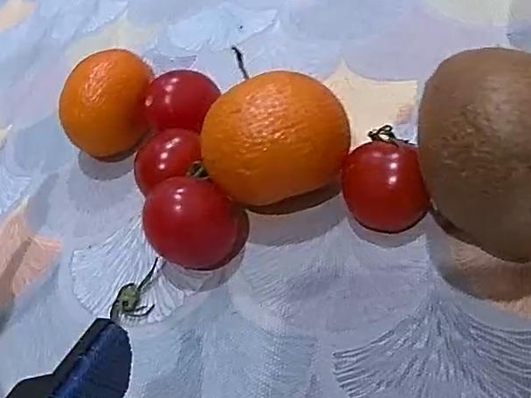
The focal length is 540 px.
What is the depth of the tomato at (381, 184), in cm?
15.9
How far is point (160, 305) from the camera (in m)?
0.158
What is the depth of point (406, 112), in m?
0.195
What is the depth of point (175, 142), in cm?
17.3
